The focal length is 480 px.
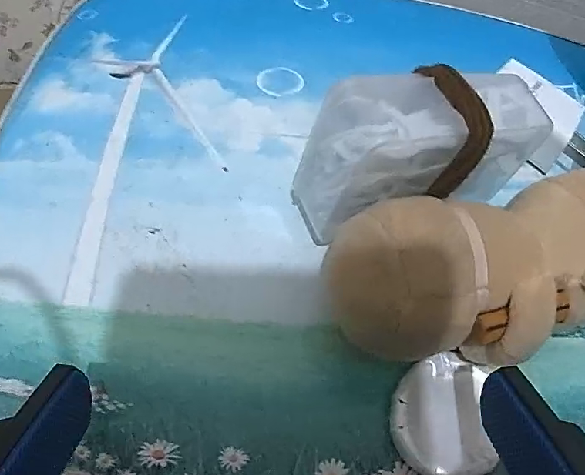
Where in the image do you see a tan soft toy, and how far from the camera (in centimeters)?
(482, 271), 10.8 centimeters

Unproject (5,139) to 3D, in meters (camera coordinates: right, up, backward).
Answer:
(-0.120, 0.041, -0.169)

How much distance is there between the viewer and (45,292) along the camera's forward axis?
5.35 inches

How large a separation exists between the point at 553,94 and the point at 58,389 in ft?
0.73

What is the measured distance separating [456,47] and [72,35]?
0.21 meters

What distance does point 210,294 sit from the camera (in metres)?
0.14

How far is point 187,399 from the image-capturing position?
4.90 inches

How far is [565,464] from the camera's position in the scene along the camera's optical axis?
0.07 metres

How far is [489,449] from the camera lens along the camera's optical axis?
117 mm

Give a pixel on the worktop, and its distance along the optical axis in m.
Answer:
(205, 259), 0.150 m

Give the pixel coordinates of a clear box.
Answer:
(417,152)

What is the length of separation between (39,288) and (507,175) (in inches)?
6.50

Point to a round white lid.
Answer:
(440, 425)

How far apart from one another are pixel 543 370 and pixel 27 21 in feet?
2.89

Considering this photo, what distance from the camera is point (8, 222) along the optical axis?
14.8cm

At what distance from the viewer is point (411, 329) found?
10.9cm

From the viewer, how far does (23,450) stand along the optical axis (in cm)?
7.0

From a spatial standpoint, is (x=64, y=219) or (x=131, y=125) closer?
(x=64, y=219)

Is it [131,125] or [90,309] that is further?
[131,125]

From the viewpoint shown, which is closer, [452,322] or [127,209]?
[452,322]

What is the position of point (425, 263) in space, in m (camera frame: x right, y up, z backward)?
(0.031, -0.006, -0.108)
